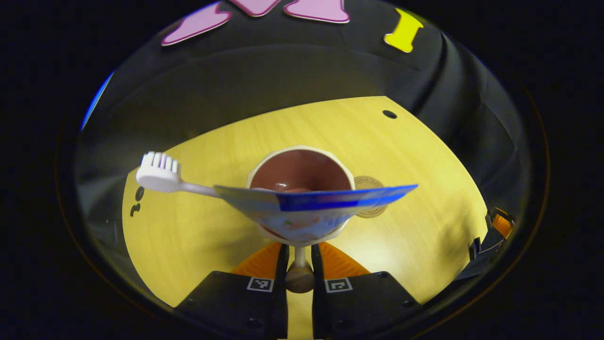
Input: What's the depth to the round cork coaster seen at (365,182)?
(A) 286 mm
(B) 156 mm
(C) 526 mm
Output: A
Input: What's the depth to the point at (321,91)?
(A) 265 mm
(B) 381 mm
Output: B
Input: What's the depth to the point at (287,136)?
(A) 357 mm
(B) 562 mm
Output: A
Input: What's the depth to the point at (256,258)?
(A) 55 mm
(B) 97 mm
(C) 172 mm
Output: B
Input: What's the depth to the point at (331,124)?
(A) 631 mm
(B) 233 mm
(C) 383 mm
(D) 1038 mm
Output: C
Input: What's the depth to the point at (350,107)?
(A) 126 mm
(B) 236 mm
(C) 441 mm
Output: C
